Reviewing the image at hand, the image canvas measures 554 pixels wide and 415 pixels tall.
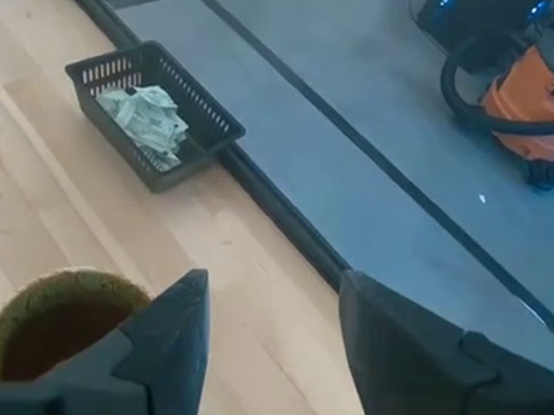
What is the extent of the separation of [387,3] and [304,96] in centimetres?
117.2

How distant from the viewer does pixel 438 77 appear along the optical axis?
250.8cm

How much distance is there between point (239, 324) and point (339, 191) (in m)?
1.418

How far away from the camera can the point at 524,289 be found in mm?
1832

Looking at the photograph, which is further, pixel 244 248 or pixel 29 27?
pixel 29 27

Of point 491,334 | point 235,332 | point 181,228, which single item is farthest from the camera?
point 491,334

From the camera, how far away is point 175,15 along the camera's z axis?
2079 millimetres

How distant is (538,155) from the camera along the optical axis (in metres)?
2.209

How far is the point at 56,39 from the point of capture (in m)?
0.521

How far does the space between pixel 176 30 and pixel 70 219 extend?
1.820 metres

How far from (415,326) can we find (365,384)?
0.068 ft

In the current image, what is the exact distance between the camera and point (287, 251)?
0.467m

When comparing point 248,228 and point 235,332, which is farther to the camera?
point 248,228

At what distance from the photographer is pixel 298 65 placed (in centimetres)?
217.3

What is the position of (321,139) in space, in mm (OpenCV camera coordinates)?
(172, -275, 1925)

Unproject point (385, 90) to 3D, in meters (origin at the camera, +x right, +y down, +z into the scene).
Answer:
(0.506, -0.552, 2.282)

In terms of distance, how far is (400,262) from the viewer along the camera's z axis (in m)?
1.681

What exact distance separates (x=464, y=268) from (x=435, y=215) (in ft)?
0.768

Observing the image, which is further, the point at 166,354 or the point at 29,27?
the point at 29,27

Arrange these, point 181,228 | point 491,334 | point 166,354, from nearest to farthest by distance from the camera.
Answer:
point 166,354
point 181,228
point 491,334

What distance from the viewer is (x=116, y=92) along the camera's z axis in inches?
18.36

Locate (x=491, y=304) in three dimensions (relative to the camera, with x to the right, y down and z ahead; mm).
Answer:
(756, 345, 1732)

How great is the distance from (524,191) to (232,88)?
137.9 cm
